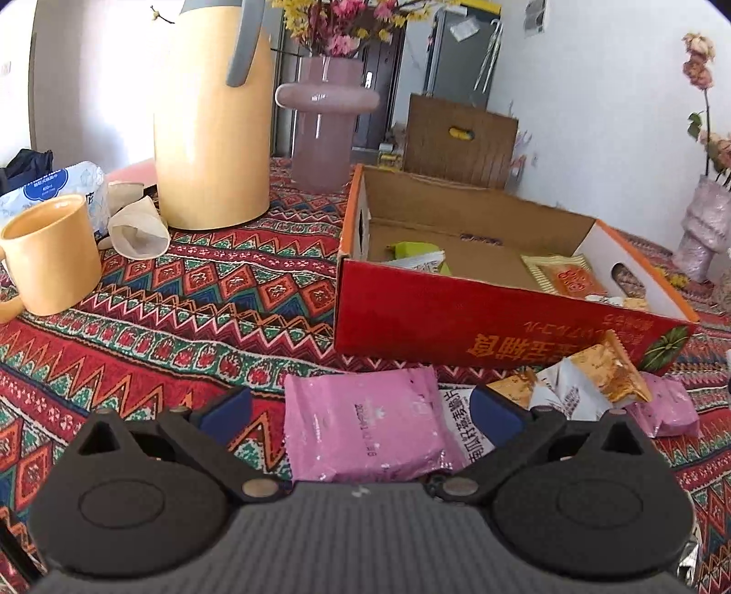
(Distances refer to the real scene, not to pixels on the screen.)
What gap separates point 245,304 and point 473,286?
163 millimetres

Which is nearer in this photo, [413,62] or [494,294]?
[494,294]

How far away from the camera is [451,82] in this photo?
2435mm

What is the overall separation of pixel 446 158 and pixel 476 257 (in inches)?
34.42

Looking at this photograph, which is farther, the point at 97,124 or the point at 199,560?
the point at 97,124

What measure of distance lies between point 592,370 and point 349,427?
0.155 meters

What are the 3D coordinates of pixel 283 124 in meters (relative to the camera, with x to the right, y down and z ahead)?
(-0.813, -1.876, 3.160)

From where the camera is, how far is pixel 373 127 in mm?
4045

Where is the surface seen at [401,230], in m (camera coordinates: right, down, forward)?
(0.046, -0.086, 0.388)

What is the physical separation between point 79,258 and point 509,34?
3.027 meters

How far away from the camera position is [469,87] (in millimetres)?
2428

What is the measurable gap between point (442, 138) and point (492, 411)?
1.153 meters

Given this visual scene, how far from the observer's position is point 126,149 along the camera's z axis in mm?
2306

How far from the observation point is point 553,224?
14.90 inches

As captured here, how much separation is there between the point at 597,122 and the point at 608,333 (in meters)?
1.441

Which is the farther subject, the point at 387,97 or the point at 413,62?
the point at 387,97

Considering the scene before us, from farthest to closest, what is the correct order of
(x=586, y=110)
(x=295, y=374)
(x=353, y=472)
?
(x=586, y=110) → (x=295, y=374) → (x=353, y=472)

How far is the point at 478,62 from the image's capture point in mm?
2267

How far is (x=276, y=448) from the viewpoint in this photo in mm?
158

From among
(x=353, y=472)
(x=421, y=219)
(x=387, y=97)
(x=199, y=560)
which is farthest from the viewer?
(x=387, y=97)

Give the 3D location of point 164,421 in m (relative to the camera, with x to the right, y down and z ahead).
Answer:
(-0.054, 0.032, 0.078)

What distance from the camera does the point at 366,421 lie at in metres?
0.156

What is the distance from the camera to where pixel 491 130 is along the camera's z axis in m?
1.022
